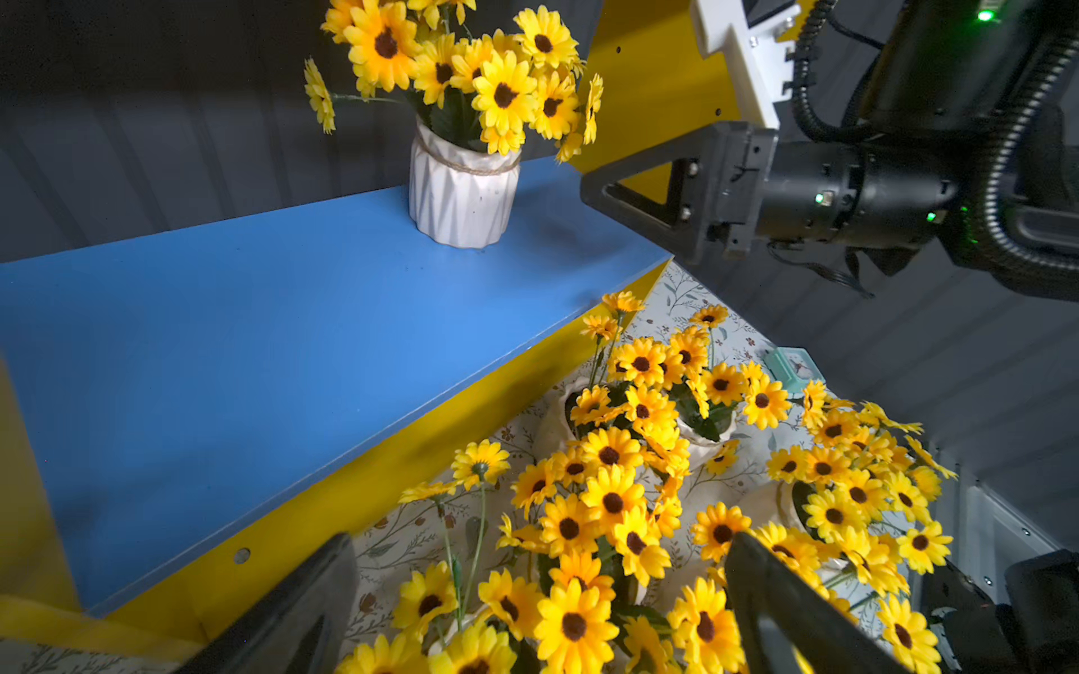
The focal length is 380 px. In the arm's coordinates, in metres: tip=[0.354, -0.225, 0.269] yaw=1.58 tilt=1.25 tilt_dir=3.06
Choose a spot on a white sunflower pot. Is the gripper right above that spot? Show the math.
White sunflower pot: at (462, 183)
Going straight down, the gripper lands at: (480, 621)
Gap right in the image ≈ -0.049 m
Gap up in the image ≈ 0.244 m
Image right, in the arm's axes = (cos(yaw), sin(yaw)) = (cos(1.58), sin(1.58)) = (-0.009, 1.000)
Image up, in the arm's axes = (-sin(yaw), cos(yaw)) = (-1.000, -0.009)
Move = gap right × image right + gap up × image up = -0.049 × (-0.009, 1.000) + 0.244 × (-1.000, -0.009) = (-0.244, -0.051) m
Goal = tip + move = (0.354, -0.225) + (-0.244, -0.051) = (0.110, -0.276) m
Distance to move = √((-0.244)² + (-0.051)²) = 0.249 m
Lined up (within 0.02 m)? 0.249 ≥ 0.02, so no
